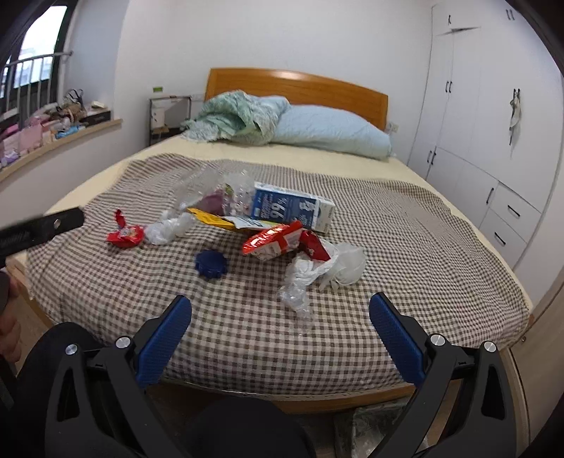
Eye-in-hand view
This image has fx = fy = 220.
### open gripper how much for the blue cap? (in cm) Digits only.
5.3

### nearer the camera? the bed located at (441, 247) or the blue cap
blue cap

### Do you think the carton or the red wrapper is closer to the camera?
red wrapper

